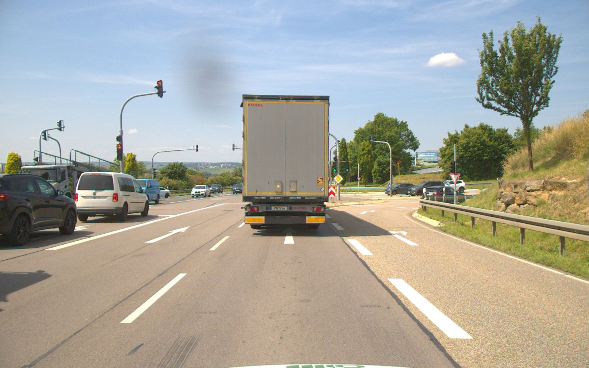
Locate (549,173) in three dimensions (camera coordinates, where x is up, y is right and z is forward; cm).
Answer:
(24, 863, 1706)

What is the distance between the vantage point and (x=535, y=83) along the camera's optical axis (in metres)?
18.4

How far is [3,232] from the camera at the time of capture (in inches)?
439

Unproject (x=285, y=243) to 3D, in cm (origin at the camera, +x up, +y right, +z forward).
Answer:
(-156, -37, 1296)

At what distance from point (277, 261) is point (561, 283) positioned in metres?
5.07

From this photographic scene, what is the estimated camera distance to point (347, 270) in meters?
9.01

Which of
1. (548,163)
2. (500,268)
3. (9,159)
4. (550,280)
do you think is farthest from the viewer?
(9,159)

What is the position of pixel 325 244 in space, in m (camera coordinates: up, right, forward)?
(-1.57, 0.68, 12.74)

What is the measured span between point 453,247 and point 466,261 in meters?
2.47

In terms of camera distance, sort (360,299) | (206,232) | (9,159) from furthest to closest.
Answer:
(9,159)
(206,232)
(360,299)

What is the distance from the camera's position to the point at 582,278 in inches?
332

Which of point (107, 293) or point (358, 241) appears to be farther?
point (358, 241)

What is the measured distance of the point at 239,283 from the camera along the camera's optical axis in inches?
304

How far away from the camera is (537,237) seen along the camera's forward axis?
14.1 m

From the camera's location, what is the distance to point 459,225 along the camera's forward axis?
17.6 metres

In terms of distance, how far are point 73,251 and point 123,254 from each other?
1284 millimetres

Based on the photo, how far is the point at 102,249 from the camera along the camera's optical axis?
11.6m

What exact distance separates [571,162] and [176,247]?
1427cm

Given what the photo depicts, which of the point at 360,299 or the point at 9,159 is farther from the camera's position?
the point at 9,159

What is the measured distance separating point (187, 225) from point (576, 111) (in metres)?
17.4

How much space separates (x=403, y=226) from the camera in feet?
62.0

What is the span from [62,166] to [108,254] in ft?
79.9

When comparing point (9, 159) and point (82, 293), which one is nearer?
point (82, 293)
